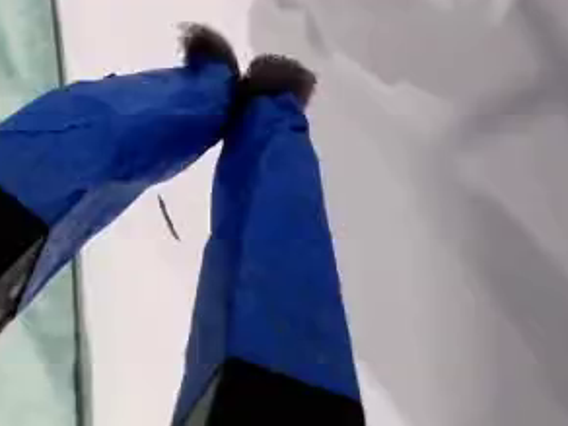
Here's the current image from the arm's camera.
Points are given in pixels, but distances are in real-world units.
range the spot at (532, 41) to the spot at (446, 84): 1.8 centimetres.
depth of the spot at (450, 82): 16.2 centimetres.
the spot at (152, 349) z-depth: 25.0 centimetres.
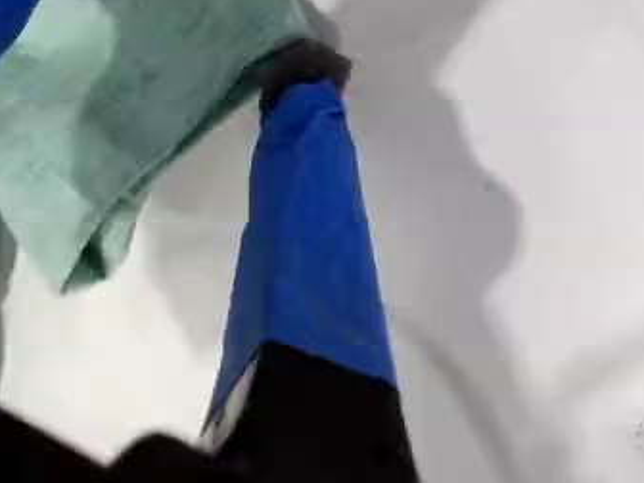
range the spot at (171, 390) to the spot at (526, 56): 12.7 centimetres.
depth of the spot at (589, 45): 15.9 centimetres.
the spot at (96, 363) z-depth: 25.2 centimetres.
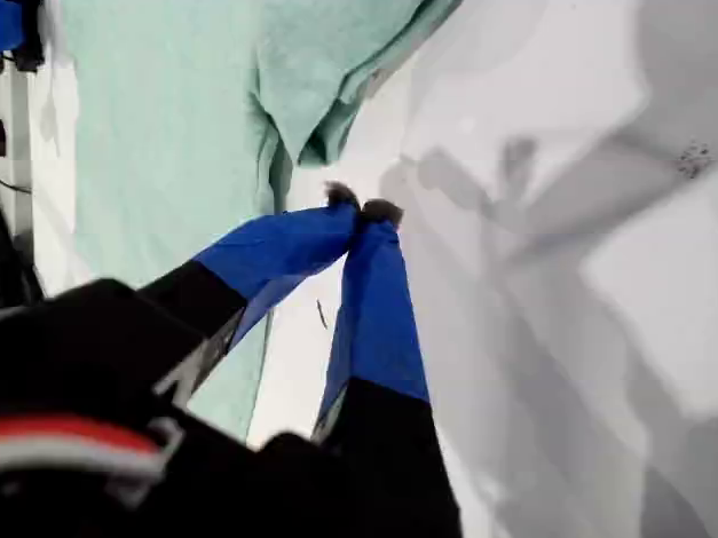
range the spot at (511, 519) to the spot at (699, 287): 10.0 centimetres.
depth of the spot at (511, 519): 18.8 centimetres.
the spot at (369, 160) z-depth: 19.5 centimetres.
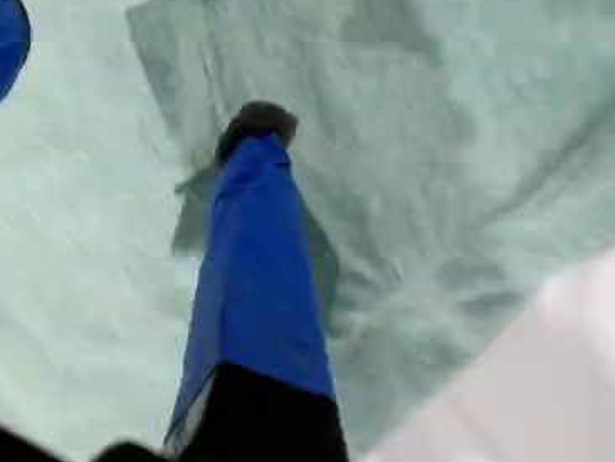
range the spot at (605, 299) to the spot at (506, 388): 3.9 centimetres.
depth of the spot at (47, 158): 25.4 centimetres.
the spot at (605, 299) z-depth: 20.8 centimetres.
